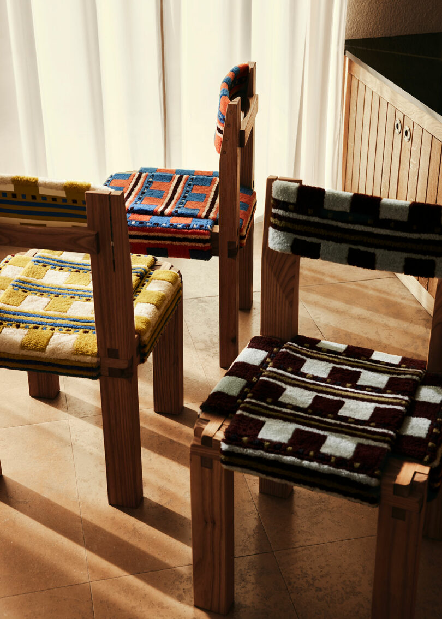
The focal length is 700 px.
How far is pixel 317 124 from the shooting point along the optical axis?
3.24m

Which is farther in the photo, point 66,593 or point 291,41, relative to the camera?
point 291,41

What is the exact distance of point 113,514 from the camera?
170 cm

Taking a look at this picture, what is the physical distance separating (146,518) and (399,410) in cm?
72

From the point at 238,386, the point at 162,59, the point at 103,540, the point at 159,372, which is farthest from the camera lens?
the point at 162,59

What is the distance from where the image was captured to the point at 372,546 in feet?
5.32

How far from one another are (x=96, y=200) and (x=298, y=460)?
2.01ft

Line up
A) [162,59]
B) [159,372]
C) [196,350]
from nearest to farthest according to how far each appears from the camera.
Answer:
1. [159,372]
2. [196,350]
3. [162,59]

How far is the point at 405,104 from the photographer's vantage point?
2.46 meters

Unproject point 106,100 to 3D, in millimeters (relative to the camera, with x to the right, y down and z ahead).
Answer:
(-499, -911, 3055)

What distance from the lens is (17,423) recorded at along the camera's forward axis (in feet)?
6.60

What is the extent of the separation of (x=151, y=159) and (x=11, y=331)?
71.7 inches

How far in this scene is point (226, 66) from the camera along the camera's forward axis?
10.1 feet

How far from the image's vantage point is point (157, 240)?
208 cm

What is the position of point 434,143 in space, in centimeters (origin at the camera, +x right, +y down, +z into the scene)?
(70, -54, 230)

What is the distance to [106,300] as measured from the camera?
146 centimetres

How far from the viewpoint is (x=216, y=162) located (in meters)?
3.28

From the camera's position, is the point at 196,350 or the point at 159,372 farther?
the point at 196,350

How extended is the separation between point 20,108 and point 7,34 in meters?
0.29

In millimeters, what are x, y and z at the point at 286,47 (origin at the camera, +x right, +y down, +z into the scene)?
(290, -1153, 3086)

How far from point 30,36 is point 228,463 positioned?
7.32ft

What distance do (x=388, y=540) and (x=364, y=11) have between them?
273 cm

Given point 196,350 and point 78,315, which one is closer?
point 78,315
